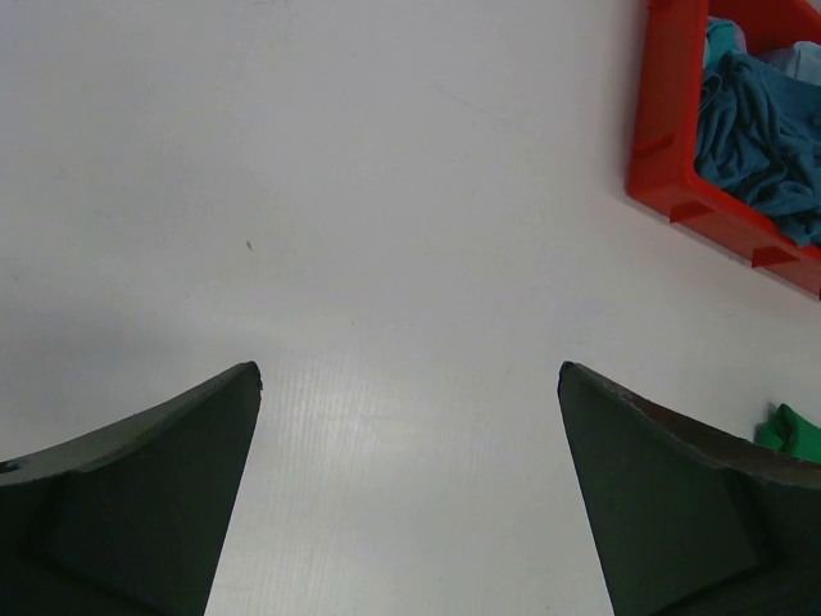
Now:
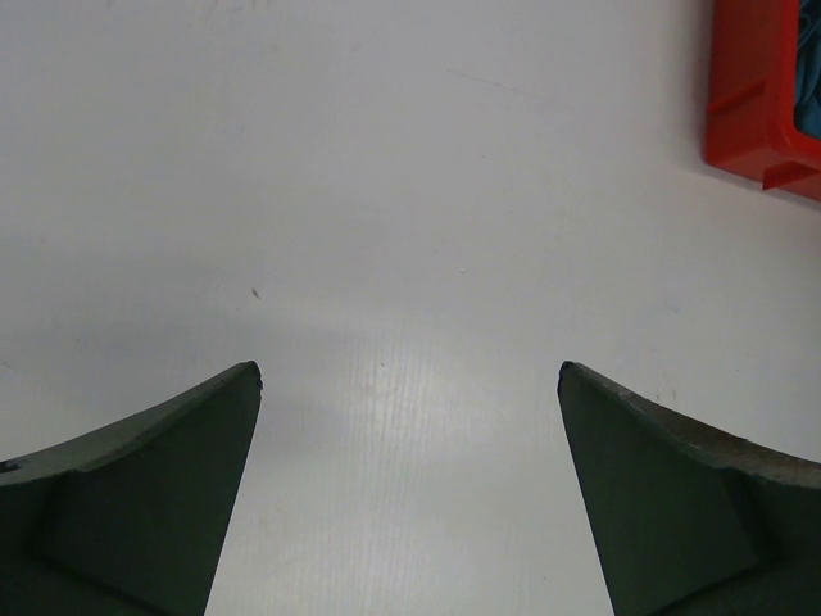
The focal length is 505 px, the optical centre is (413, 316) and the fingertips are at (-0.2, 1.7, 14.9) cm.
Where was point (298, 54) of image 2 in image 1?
[307, 50]
